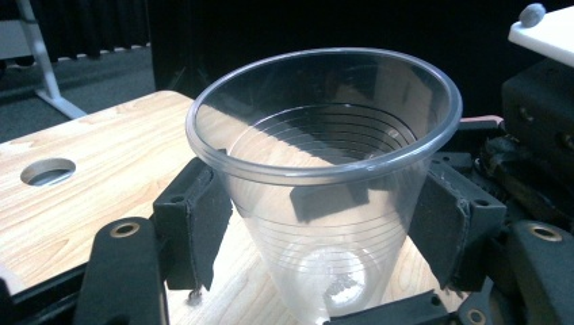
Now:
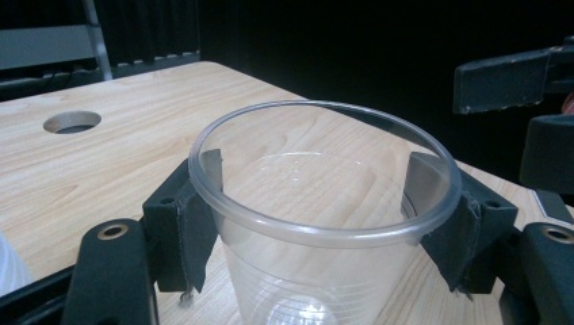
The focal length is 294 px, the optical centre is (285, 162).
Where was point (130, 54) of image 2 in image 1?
[72, 48]
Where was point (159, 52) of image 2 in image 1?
[104, 45]
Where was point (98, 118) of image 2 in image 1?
[71, 164]
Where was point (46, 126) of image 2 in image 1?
[23, 177]
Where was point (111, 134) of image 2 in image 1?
[89, 183]
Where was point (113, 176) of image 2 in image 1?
[98, 227]
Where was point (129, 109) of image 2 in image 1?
[100, 152]
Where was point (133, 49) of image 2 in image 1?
[75, 43]
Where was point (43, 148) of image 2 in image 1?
[28, 203]
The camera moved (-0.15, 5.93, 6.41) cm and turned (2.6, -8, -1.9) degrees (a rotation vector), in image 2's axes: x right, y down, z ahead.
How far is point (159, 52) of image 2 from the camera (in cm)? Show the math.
In image 1: (104, 45)
Lens distortion: small
Corrected for the turn = (104, 45) rotated by (-2.6, 8, 1.9) degrees = (162, 63)
Shift in y = 63 - 52 = 11 px
Pixels from centre = 63 - 162 = -99 px
Depth = (focal length * move down - pixels from centre * move ahead) / shift = (294 * 5.93 - (-99) * 6.41) / 11 = (1743.42 - (-634.59)) / 11 = 2378.01 / 11 = 216.2 cm
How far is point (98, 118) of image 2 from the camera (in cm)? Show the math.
In image 1: (71, 164)
Lens distortion: small
Corrected for the turn = (71, 164) rotated by (-2.6, 8, 1.9) degrees = (128, 171)
Shift in y = 171 - 118 = 53 px
Pixels from centre = 171 - 162 = 9 px
Depth = (focal length * move down - pixels from centre * move ahead) / shift = (294 * 5.93 - 9 * 6.41) / 53 = (1743.42 - 57.69) / 53 = 1685.73 / 53 = 31.8 cm
